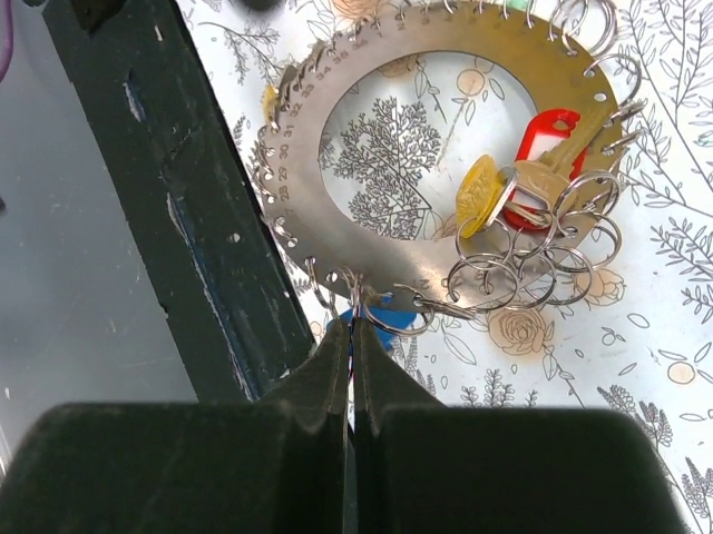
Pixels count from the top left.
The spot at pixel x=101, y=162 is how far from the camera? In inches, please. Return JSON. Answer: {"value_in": 13.5}
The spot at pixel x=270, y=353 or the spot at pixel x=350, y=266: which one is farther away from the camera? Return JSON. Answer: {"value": "spot at pixel x=270, y=353"}
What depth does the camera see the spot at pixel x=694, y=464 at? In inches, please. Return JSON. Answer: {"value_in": 7.0}
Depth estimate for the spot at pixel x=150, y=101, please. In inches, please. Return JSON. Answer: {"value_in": 12.0}
